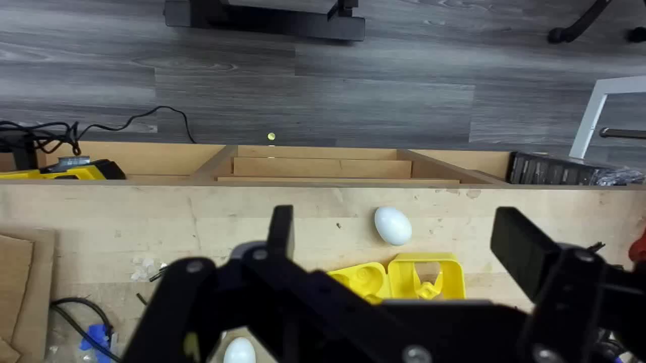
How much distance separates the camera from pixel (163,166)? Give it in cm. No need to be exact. 132 cm
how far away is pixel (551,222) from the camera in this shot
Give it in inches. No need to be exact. 23 in
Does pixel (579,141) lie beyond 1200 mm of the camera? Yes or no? yes
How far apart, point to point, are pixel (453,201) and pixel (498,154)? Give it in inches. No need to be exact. 46 in
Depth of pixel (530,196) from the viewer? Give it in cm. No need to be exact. 58 cm
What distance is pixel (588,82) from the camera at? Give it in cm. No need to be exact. 174 cm
